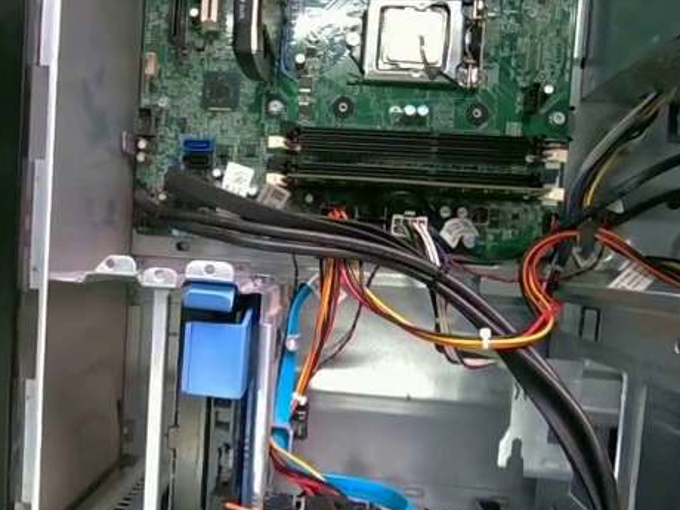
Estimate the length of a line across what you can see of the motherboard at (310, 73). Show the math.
Actual size ≈ 24.1 cm
Edge pixels: (143, 58), (569, 97)
Size in the image = sqrt((569 - 143)^2 + (97 - 58)^2) = 428 px
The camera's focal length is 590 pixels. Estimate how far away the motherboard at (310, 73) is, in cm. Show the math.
Distance = focal length * actual size / size in the image = 590 * 24.1 / 428 = 33.2 cm
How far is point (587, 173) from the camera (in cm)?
31.1
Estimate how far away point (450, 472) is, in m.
0.352
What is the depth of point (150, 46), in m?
0.344
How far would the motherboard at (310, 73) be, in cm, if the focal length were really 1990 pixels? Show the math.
Distance = focal length * actual size / size in the image = 1990 * 24.1 / 428 = 112.1 cm
